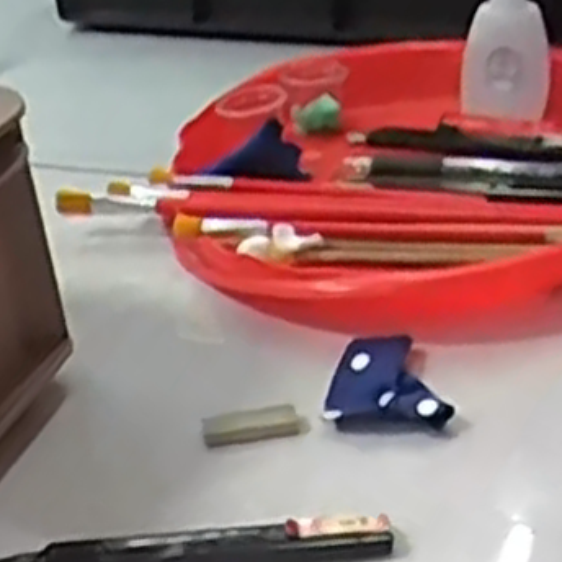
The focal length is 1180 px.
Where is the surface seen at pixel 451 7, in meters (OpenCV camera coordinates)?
(0.099, -0.161, 0.729)

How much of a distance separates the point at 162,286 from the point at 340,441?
16.4 centimetres

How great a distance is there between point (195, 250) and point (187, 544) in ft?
0.65

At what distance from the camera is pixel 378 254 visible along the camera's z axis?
54.5 cm

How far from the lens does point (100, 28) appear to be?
86.6cm

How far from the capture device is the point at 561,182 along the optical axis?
1.885 feet

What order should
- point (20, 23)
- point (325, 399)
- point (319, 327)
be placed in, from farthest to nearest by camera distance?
point (20, 23), point (319, 327), point (325, 399)

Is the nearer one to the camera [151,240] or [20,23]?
[151,240]

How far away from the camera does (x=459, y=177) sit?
0.59 m

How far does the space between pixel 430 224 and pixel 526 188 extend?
0.171ft

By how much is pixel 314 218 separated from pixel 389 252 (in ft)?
0.15

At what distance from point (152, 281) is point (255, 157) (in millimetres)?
84

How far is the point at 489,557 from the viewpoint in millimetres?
395

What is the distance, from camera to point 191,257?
56.6 cm

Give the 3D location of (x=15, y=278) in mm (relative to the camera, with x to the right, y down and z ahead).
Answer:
(-108, -1, 473)

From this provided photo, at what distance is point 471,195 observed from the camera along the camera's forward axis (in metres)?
0.58

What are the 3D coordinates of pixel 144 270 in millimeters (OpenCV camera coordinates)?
(-68, -5, 586)

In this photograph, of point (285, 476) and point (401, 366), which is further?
point (401, 366)

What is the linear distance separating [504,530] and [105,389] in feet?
0.56

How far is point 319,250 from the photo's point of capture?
0.54 meters

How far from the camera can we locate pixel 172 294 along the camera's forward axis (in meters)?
0.57

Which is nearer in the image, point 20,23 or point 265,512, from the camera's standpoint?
point 265,512

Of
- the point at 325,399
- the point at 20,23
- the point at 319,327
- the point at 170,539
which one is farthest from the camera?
the point at 20,23
